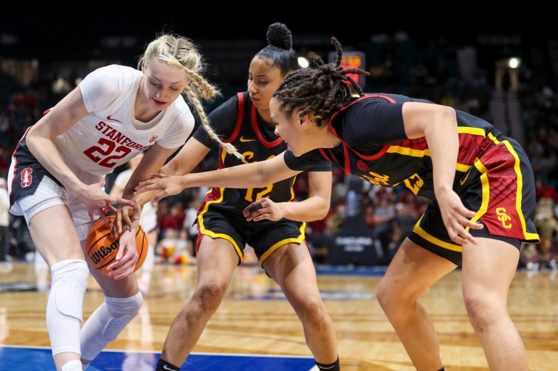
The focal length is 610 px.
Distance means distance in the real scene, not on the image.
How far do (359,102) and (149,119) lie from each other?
4.07 feet

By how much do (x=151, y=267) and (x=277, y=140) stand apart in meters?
4.63

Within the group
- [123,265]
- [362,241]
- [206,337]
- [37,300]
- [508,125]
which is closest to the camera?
[123,265]

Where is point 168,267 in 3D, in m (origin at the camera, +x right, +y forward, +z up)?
(-2.27, 12.52, -1.70)

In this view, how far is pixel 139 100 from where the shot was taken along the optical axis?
128 inches

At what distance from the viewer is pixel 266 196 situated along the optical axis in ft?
12.5

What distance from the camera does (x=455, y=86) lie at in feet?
62.6

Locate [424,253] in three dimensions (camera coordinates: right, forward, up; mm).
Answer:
(742, 3100, -345)

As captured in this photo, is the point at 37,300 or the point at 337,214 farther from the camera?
the point at 337,214

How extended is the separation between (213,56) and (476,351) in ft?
62.5

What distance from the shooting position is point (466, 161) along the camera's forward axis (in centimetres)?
273

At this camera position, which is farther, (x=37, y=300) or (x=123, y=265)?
(x=37, y=300)

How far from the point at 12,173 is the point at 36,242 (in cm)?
51

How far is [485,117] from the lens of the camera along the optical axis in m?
17.8

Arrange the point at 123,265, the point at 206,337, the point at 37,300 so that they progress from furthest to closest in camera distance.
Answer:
the point at 37,300 > the point at 206,337 > the point at 123,265

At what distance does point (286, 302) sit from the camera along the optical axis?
7363 millimetres

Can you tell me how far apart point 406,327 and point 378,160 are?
0.98 m

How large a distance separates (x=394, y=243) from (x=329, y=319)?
8.66 meters

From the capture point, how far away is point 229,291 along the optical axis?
27.3ft

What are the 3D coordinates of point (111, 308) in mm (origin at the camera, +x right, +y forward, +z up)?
(-961, 3502, -710)

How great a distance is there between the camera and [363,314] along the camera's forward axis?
6.35 m

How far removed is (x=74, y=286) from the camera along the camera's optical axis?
2.83 metres

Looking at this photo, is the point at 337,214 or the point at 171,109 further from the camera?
the point at 337,214
